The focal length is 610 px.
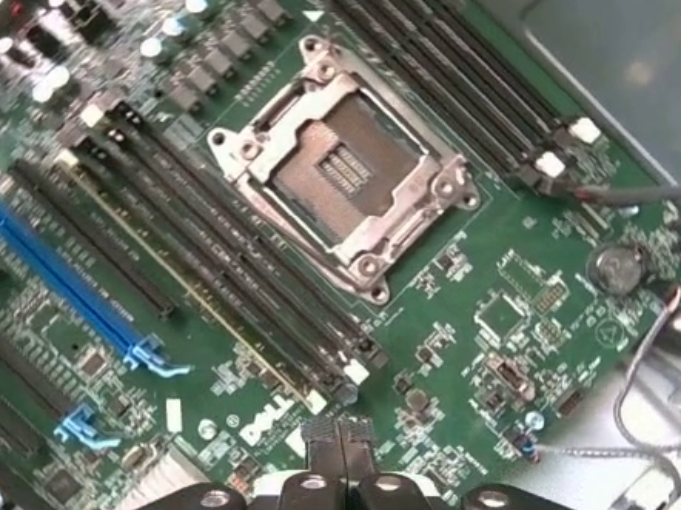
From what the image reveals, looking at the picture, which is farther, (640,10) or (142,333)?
(142,333)

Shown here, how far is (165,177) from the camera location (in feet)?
0.82

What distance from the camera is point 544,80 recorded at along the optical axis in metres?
0.26

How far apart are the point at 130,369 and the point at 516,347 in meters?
0.17

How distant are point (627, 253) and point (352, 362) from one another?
0.13m

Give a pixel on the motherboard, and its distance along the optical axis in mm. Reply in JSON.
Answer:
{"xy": [466, 287], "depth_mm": 263}

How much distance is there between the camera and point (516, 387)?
252mm

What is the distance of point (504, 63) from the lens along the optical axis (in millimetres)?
258

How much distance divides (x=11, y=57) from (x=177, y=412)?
16.5 cm

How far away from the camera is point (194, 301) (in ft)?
0.83

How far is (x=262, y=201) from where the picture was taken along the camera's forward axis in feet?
0.84

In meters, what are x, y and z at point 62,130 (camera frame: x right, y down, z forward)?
(-0.118, -0.053, 0.250)

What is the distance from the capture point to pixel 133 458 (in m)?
0.25

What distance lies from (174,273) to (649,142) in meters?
0.20

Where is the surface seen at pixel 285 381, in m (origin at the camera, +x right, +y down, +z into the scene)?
(-0.023, 0.053, 0.257)

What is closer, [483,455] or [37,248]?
[37,248]

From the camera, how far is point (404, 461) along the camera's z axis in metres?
0.26

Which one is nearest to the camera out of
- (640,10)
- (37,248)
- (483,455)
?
(640,10)
